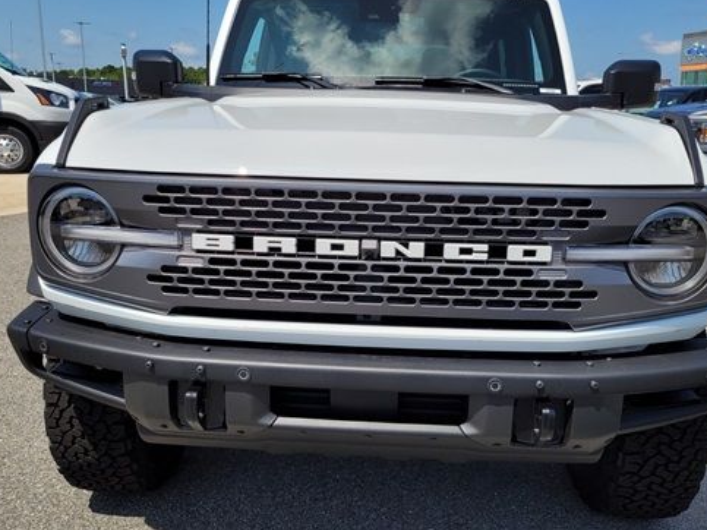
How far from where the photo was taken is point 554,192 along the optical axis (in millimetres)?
1899

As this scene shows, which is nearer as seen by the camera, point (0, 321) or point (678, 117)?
point (678, 117)

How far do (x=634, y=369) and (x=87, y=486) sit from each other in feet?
6.19

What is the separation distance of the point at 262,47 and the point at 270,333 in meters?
2.10

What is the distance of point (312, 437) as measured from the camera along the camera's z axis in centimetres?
199

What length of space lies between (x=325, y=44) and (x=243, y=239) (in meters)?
1.89

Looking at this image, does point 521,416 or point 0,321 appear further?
point 0,321

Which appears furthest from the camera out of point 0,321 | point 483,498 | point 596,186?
point 0,321

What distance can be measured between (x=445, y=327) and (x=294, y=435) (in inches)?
19.8

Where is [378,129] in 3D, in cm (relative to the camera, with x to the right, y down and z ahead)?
(7, -39, 212)

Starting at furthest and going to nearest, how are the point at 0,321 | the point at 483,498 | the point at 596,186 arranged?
the point at 0,321 → the point at 483,498 → the point at 596,186

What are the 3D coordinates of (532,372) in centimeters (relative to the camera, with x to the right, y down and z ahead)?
(46, 28, 191)

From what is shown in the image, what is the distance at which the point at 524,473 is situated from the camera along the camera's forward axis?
2986 millimetres

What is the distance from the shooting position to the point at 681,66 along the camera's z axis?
168ft

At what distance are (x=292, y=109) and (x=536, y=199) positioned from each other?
39.1 inches

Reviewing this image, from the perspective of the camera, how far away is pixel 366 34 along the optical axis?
3582mm

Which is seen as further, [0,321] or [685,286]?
[0,321]

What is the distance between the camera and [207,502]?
273 centimetres

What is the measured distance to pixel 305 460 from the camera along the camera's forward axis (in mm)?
3048

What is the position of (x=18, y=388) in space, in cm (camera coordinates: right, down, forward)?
(-164, 61, 367)

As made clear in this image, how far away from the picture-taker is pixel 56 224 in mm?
2094

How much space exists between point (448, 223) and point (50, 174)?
3.59 feet

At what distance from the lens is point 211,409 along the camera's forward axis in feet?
6.63
